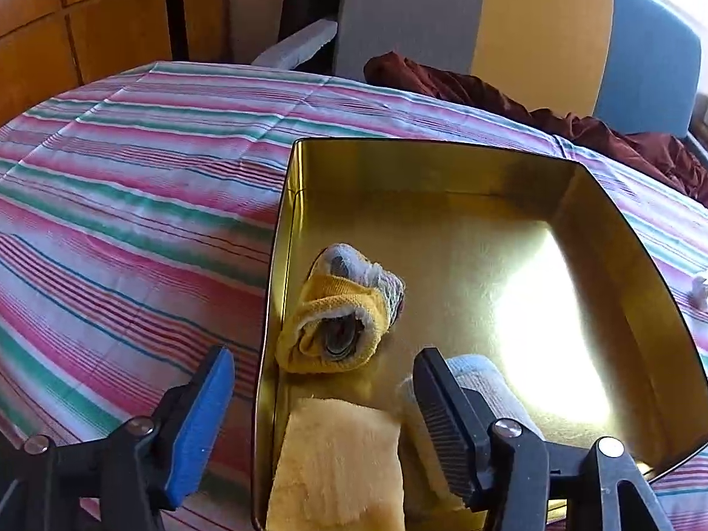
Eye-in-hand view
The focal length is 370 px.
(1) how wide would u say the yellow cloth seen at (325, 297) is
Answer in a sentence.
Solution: From the image, the width of the yellow cloth seen at (325, 297) is estimated at 4.7 cm.
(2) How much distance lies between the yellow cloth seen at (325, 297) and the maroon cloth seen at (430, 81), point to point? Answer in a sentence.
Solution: The vector from the yellow cloth seen at (325, 297) to the maroon cloth seen at (430, 81) has a length of 50.9 cm.
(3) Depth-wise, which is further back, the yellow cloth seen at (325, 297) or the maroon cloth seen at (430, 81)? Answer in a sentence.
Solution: Of the yellow cloth seen at (325, 297) and the maroon cloth seen at (430, 81), the more distant from the viewpoint is the maroon cloth.
